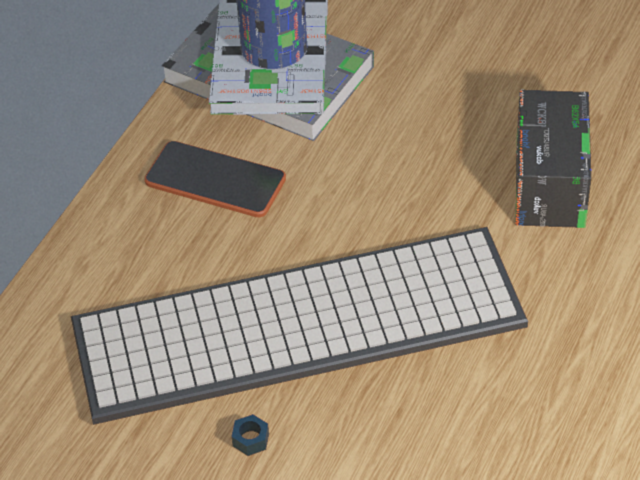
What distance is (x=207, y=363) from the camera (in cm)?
170.3

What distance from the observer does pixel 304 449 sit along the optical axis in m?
1.653

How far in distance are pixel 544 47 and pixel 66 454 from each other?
0.737 meters

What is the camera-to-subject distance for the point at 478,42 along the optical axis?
2.018 meters

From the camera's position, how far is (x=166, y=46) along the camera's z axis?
121.37 inches

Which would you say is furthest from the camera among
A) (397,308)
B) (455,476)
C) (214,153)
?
(214,153)

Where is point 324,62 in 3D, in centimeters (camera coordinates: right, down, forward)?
(0.5, -19.5, 194.3)

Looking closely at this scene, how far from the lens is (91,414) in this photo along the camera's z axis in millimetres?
1673

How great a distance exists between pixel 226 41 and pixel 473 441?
0.575 m

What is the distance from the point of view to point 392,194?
186.5cm

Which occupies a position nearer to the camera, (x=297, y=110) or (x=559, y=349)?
(x=559, y=349)

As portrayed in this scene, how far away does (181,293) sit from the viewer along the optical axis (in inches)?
69.53

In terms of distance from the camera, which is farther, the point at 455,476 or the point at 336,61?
the point at 336,61

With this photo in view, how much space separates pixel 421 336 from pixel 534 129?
25.9cm

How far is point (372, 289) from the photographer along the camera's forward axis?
1757 millimetres

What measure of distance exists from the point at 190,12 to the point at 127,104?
0.821 ft

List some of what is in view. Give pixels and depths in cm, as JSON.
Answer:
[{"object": "box", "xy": [553, 159], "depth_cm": 178.6}, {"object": "phone", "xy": [215, 178], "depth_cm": 187.8}]

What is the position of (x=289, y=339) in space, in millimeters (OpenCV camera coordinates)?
(-30, 97, 1719)
